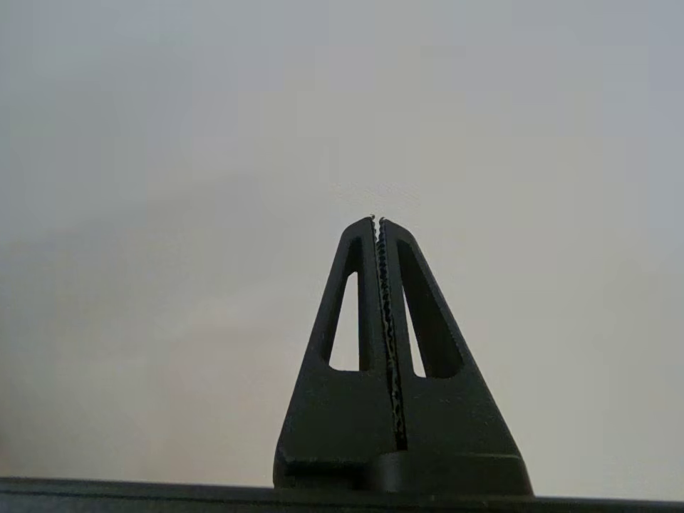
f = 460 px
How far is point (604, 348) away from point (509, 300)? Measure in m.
0.081
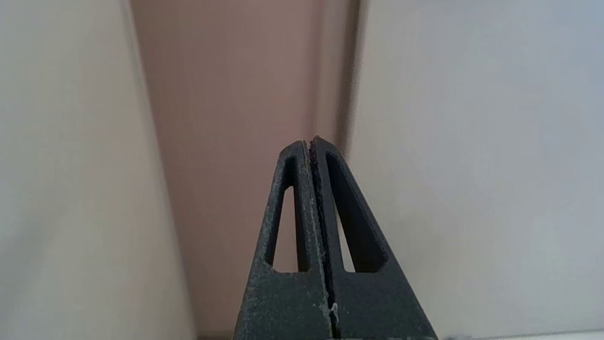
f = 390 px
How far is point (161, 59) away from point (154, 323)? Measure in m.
0.379
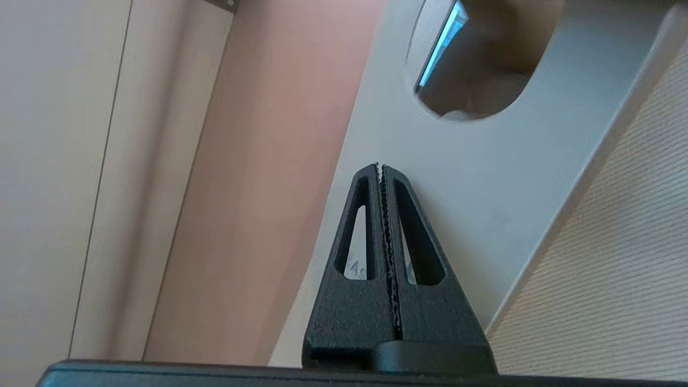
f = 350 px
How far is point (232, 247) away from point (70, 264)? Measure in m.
0.224
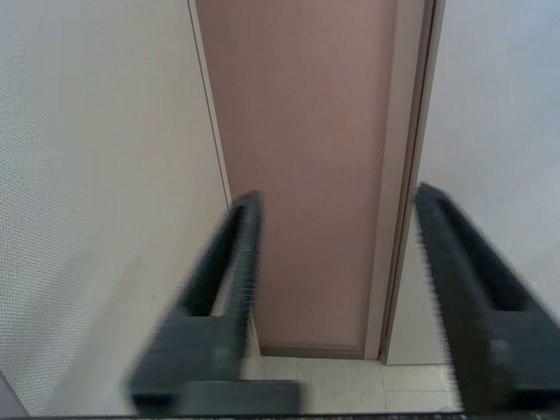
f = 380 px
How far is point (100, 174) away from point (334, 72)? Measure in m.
0.380
